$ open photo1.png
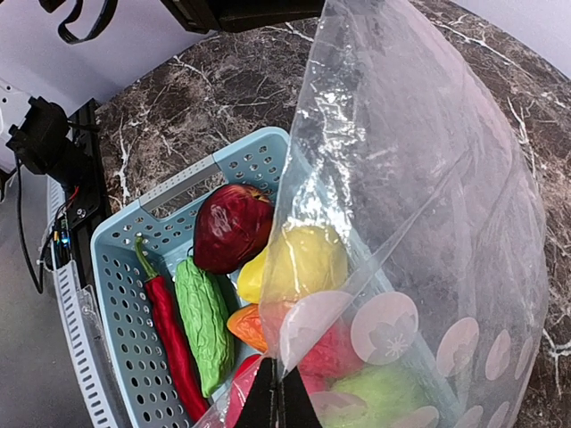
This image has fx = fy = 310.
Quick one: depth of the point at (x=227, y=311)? 26.1 centimeters
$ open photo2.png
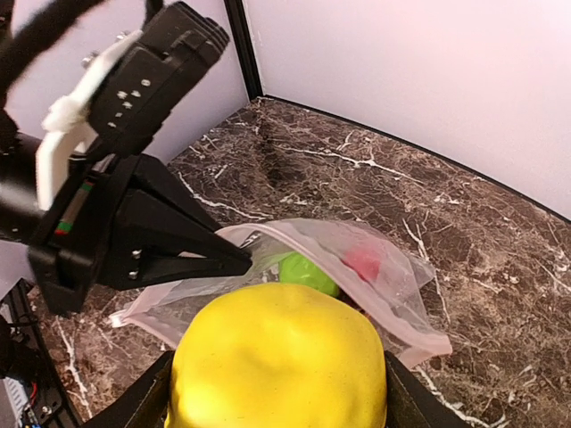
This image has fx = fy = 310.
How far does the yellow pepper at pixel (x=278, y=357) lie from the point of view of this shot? 7.5 centimeters
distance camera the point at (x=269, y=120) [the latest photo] 64.8 centimeters
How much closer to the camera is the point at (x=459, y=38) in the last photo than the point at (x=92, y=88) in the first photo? 15.3 centimeters
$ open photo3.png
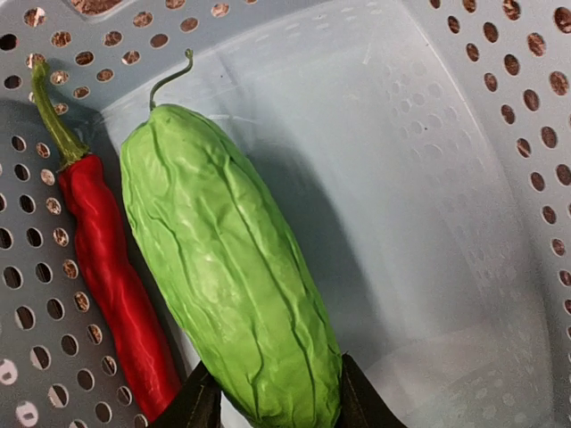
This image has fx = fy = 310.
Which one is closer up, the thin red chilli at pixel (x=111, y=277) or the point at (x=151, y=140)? the point at (x=151, y=140)
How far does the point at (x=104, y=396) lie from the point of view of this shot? 9.3 centimeters
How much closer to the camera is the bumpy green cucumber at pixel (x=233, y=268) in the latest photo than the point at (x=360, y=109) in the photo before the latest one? 52.3 centimeters
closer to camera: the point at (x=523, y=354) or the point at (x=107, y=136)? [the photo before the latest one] the point at (x=107, y=136)
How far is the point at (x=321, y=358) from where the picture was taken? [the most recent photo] 7.1 centimeters
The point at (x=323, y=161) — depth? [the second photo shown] 53.8 centimeters
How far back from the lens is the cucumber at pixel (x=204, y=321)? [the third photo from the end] 24.0 centimeters
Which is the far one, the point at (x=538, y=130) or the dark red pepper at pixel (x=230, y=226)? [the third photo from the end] the point at (x=538, y=130)
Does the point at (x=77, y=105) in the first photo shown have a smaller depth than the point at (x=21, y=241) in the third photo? no
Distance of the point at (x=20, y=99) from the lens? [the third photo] 9.4 centimeters
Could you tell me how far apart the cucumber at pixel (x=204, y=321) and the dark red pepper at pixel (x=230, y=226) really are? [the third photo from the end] 8.3 centimeters
